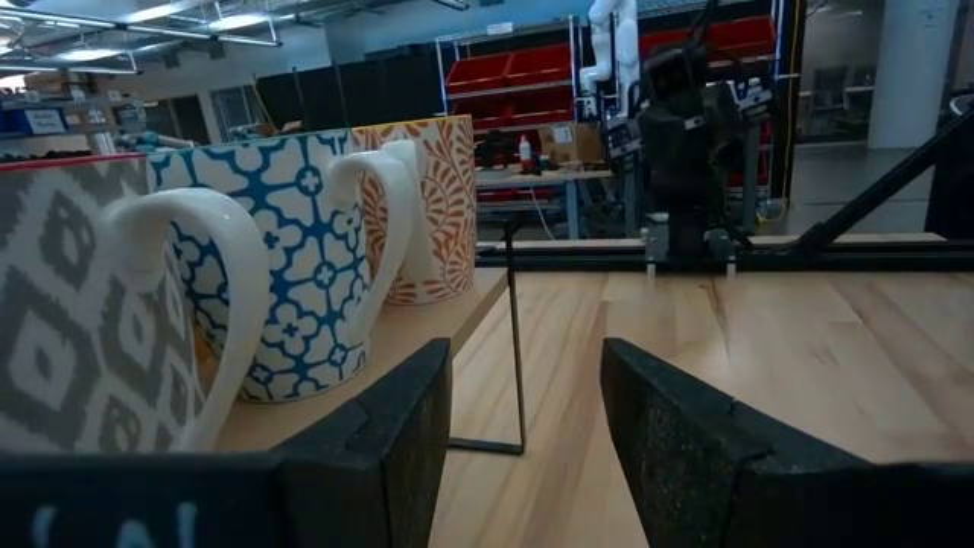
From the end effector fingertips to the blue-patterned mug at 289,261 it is 125 millimeters.
